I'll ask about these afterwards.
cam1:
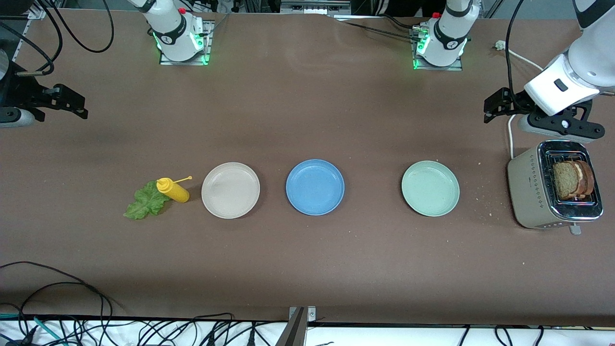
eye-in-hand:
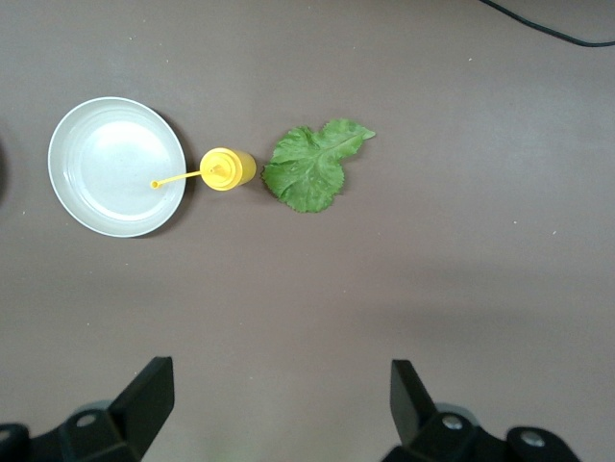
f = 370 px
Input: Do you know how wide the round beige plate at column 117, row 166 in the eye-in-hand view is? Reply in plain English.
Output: The round beige plate at column 117, row 166 in the eye-in-hand view is roughly 0.198 m across.
